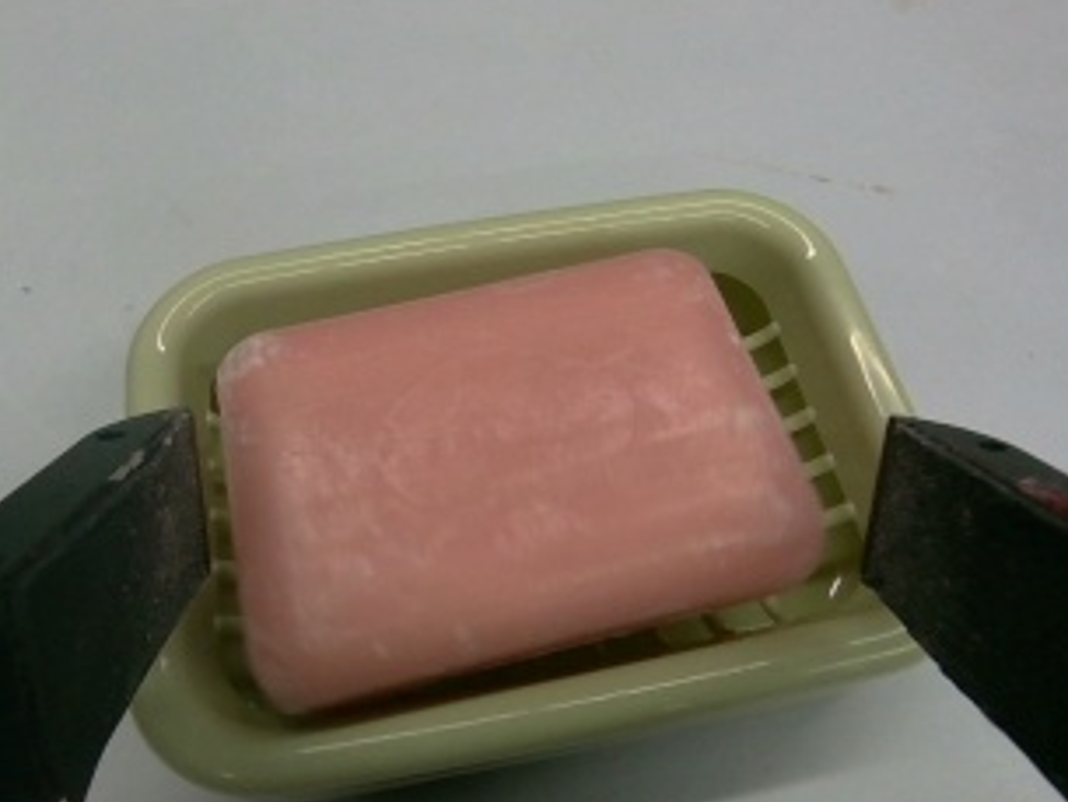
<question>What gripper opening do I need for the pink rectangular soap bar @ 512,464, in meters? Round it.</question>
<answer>0.05 meters</answer>
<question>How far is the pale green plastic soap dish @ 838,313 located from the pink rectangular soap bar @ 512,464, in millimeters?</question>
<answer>66 millimeters</answer>
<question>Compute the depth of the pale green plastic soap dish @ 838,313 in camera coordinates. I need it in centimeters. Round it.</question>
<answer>13 centimeters</answer>
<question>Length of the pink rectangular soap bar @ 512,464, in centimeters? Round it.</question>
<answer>8 centimeters</answer>
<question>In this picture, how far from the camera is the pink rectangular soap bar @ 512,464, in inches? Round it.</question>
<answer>4 inches</answer>
